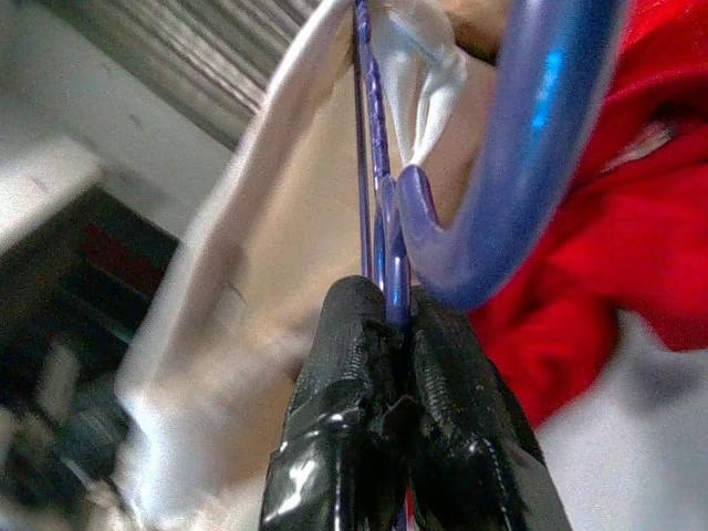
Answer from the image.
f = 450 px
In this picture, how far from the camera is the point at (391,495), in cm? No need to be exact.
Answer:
6 cm
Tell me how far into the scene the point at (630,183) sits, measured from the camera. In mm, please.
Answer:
244 mm
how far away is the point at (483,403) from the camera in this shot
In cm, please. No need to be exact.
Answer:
6 cm
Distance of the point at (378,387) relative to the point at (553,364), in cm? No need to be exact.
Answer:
19 cm
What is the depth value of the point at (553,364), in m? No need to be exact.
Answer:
0.22 m
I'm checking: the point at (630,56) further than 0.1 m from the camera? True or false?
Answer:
True
